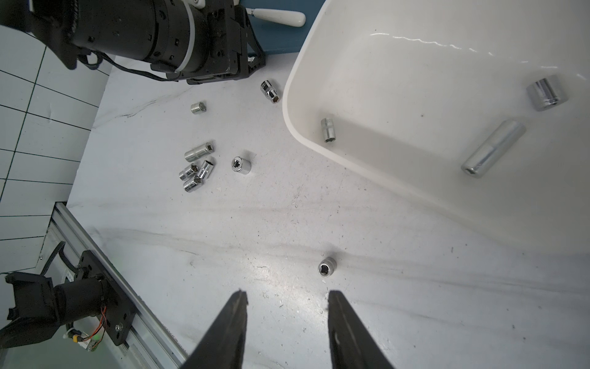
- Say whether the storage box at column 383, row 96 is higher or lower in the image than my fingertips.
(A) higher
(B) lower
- A
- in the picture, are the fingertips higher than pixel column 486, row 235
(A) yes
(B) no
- B
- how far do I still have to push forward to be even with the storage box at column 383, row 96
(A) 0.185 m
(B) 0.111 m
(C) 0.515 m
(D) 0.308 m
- A
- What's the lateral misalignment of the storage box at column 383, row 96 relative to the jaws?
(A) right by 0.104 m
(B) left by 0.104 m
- A
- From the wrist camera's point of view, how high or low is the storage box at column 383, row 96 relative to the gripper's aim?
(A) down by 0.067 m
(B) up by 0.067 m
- B
